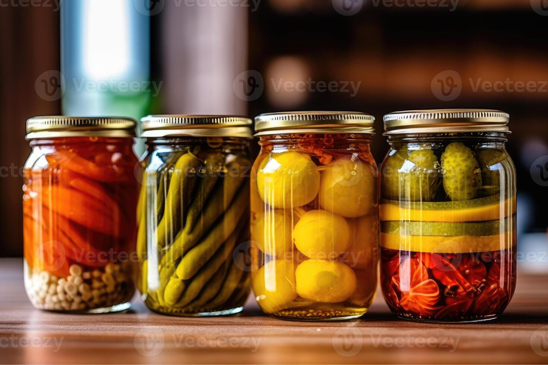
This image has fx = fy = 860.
If I'm looking through this camera, how far away is the jar of yellow lemon at (314, 215)? (in cm) Return JSON. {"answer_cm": 51.9}
From where this photo was taken, how far away is the gold metal jar lid at (445, 121)? (in cm) Return JSON. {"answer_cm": 51.1}
What is the depth value of the jar of green bean at (194, 214)? (in cm) Return JSON. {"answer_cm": 54.1}
Where along the depth axis is the yellow lemon at (287, 180), counting from the camera? (in cm) Return JSON. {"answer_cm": 52.1}
I want to know how far the yellow lemon at (287, 180) is from the gold metal jar lid at (445, 121). (in cm) Return JSON. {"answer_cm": 10.0}
Has the jar of pickled cucumber at (447, 216) got more than 120 centimetres of space between it and the camera? Return JSON. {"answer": false}
How far does the green bean at (207, 214) lie from the point of view of this shot? (in cm) Return JSON. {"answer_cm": 54.3}
